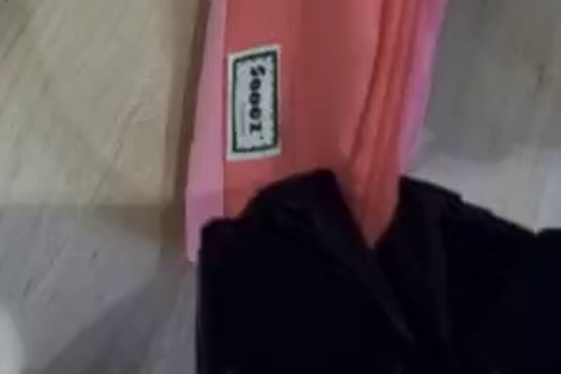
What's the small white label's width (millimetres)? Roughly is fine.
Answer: 16 millimeters
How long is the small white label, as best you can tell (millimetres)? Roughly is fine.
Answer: 34 millimeters
